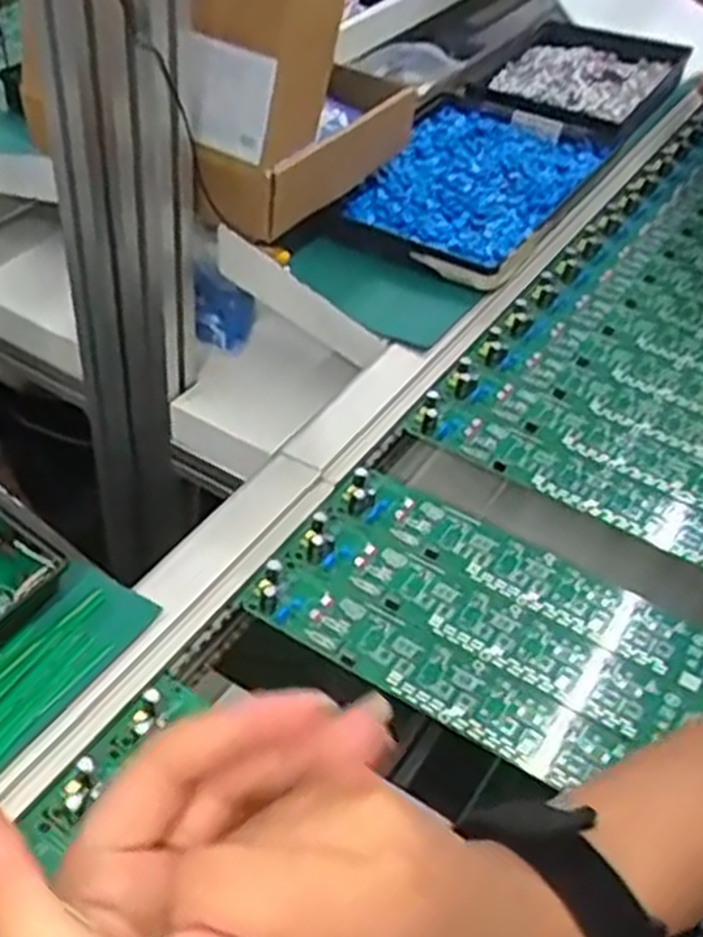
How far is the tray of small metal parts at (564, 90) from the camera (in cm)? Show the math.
Edge pixels: (480, 66), (660, 104)
Actual size ≈ 19.8 cm
Size in the image = √((660 − 480)² + (104 − 66)²) = 184 px
Focal length ≈ 930 px
Distance = focal length × actual size / size in the image = 930 × 19.8 / 184 = 100.1 cm
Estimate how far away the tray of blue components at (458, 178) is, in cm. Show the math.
Edge pixels: (341, 213), (607, 150)
Actual size ≈ 24.9 cm
Size in the image = √((607 − 341)² + (213 − 150)²) = 273 px
Distance = focal length × actual size / size in the image = 930 × 24.9 / 273 = 84.8 cm
